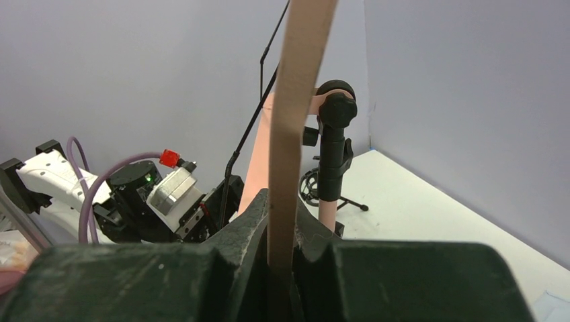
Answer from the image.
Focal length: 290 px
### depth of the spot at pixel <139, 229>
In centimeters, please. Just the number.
39.0

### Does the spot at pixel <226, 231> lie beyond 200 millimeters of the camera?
no

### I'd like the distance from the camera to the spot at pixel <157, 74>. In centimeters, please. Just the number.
70.9

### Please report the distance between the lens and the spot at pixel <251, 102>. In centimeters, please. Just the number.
83.8

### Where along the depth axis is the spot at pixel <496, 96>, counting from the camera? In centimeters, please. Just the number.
59.1

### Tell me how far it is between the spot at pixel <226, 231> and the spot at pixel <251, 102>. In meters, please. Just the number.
0.774

